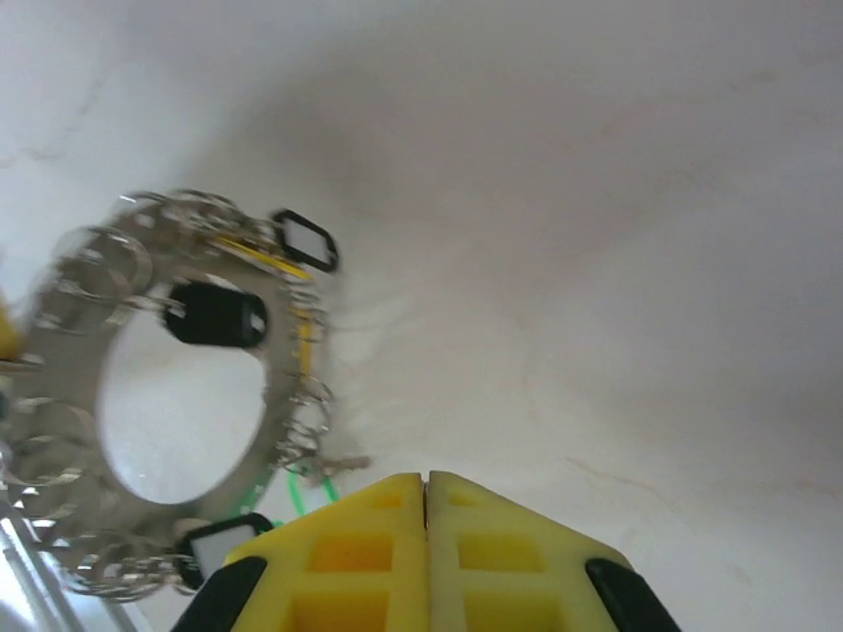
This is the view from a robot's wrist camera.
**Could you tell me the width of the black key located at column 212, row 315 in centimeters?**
about 2.4 cm

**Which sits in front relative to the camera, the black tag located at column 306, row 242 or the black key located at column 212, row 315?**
the black key

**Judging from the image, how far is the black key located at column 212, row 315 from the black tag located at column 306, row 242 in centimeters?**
about 6.4 cm

